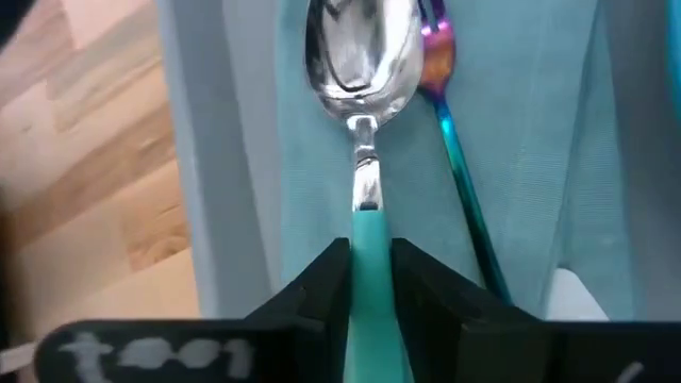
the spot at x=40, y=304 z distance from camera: 7.5 inches.
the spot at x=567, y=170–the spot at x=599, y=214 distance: 0.7 inches.
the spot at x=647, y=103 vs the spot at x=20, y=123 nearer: The spot at x=647, y=103.
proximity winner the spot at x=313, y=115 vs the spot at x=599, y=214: The spot at x=599, y=214.
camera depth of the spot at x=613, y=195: 4.3 inches.
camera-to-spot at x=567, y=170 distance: 4.5 inches.
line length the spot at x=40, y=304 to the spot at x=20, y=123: 4.3 inches.
